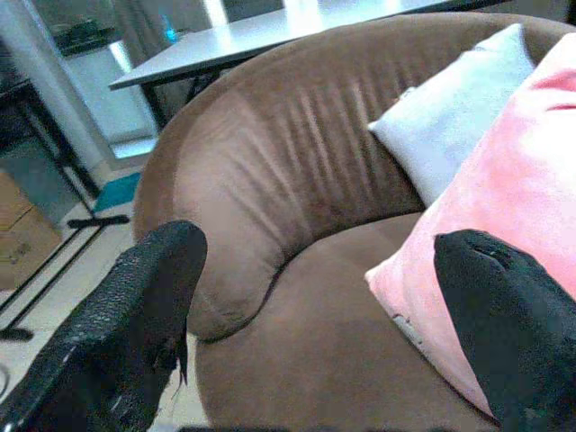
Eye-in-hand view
Is the gap between the camera and pixel x=332, y=224 smaller than 39 inches?
a. Yes
b. No
a. Yes
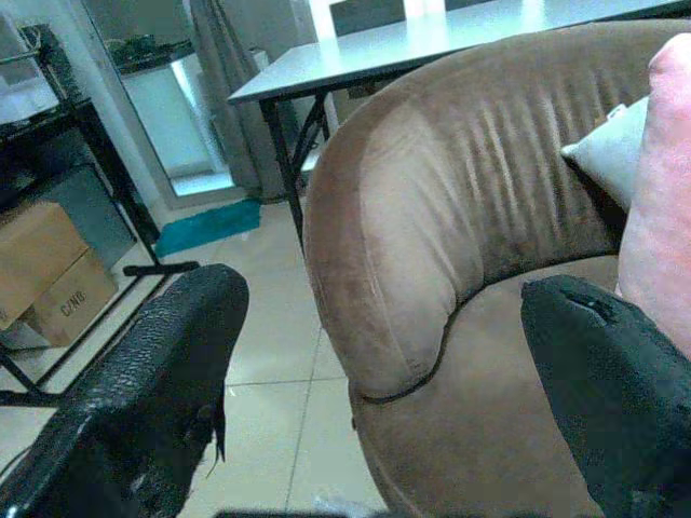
Is the gap between the camera and pixel x=595, y=37 smaller than 10 inches?
a. No
b. Yes
a. No
